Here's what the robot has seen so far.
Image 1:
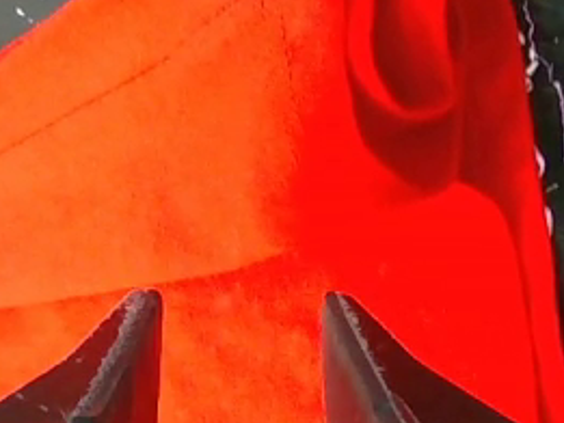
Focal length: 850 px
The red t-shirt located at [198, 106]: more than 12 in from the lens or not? no
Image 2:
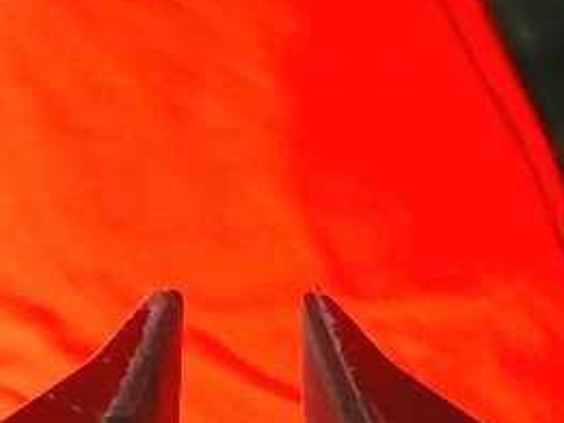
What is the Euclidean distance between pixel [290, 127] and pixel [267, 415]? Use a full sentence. Measured point to point, pixel [290, 127] and pixel [267, 415] are 3.3 in apart.
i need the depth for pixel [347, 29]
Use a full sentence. From where the picture was taken, pixel [347, 29] is about 7.2 in away.
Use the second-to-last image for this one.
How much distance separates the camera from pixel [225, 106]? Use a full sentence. Pixel [225, 106] appears at a camera distance of 7.2 in.
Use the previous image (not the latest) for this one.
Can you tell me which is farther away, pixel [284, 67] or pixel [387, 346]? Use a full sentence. For pixel [284, 67] versus pixel [387, 346], the deeper object is pixel [284, 67].
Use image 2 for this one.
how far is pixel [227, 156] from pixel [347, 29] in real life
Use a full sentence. The distance from pixel [347, 29] to pixel [227, 156] is 1.8 in.
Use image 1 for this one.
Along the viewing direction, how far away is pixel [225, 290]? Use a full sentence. In camera coordinates, pixel [225, 290] has a depth of 8.5 in.
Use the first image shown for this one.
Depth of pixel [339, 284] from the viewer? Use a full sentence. The distance from the camera to pixel [339, 284] comes out to 7.8 in.
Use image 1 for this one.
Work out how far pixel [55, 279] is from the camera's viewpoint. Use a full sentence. Pixel [55, 279] is at a depth of 9.4 in.
